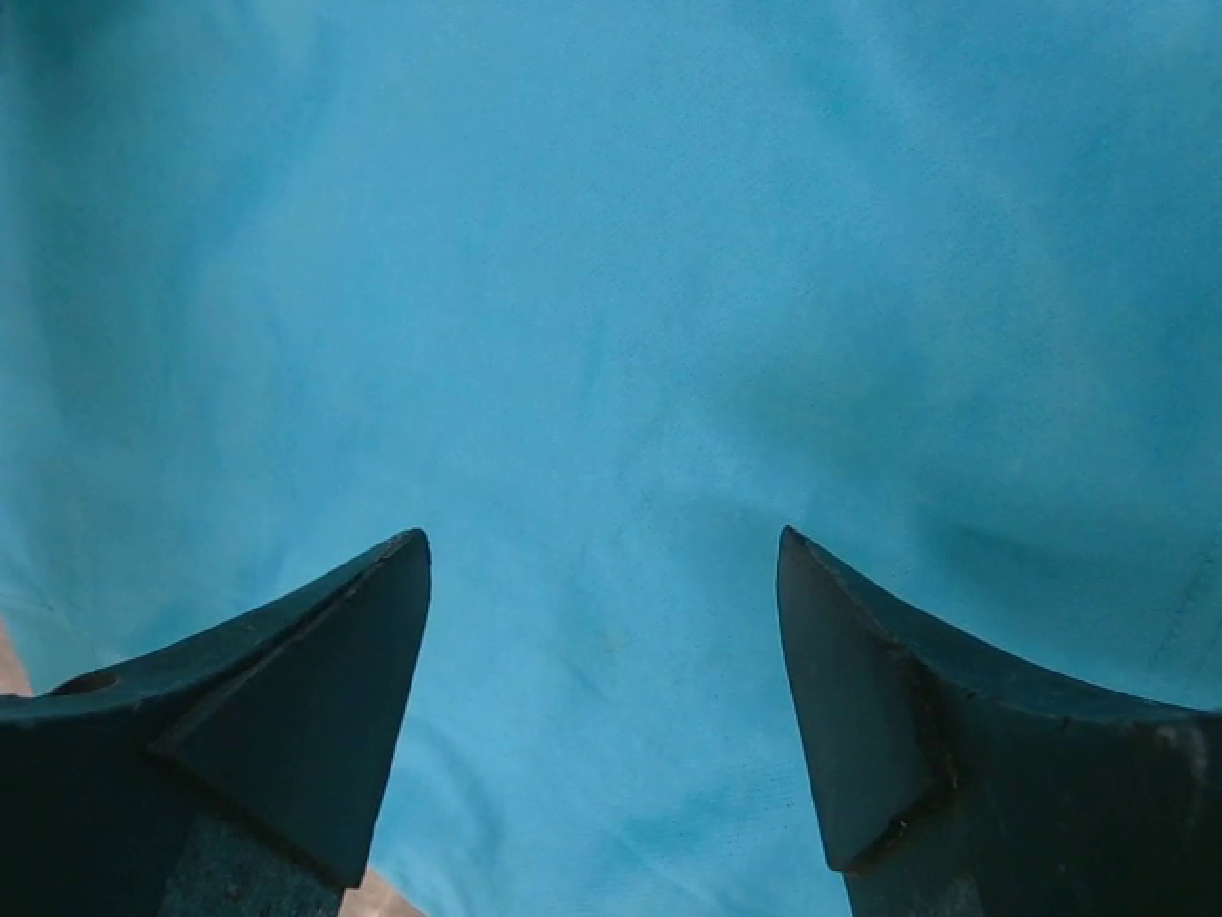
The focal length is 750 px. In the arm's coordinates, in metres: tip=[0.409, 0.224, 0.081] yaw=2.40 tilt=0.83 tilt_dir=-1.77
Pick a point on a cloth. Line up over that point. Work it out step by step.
Cloth: at (587, 291)
Going straight down, the gripper lands at: (724, 484)
Error right in the image ≈ -0.042 m
Error up in the image ≈ 0.051 m
Image right, in the arm's axes = (cos(yaw), sin(yaw)) = (cos(2.40), sin(2.40)) = (-0.737, 0.675)
Image up, in the arm's axes = (-sin(yaw), cos(yaw)) = (-0.675, -0.737)
Move = error right × image right + error up × image up = -0.042 × (-0.737, 0.675) + 0.051 × (-0.675, -0.737) = (-0.003, -0.066) m
Target = tip + move = (0.409, 0.224) + (-0.003, -0.066) = (0.406, 0.158) m
Distance to move = √((-0.003)² + (-0.066)²) = 0.066 m
Already lined up (within 0.02 m)? 0.066 ≥ 0.02, so no
